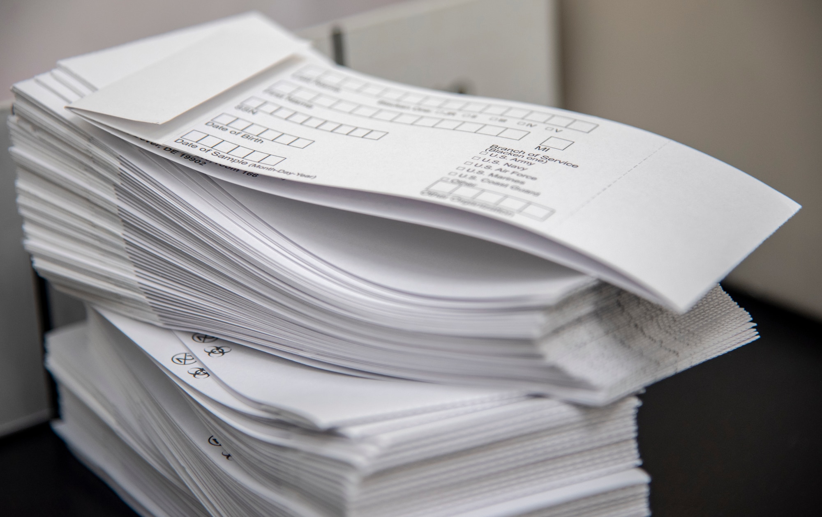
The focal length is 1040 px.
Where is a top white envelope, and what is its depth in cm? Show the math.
Position in the image: (435, 157)
Edges: (60, 64), (765, 236)
Size in the image = sqrt((765 - 60)**2 + (236 - 64)**2) = 726 px
True size ~ 16.5 cm
Depth = focal length * true size / size in the image = 1040 * 16.5 / 726 = 23.6 cm
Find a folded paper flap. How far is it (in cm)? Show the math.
Position in the image: (193, 73)
Edges: (70, 107), (290, 35)
Size in the image = sqrt((290 - 70)**2 + (107 - 35)**2) = 231 px
True size ~ 6.0 cm
Depth = focal length * true size / size in the image = 1040 * 6.0 / 231 = 27.0 cm
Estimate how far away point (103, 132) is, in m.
0.255
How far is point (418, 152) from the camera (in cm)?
23.8
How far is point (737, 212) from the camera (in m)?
0.225
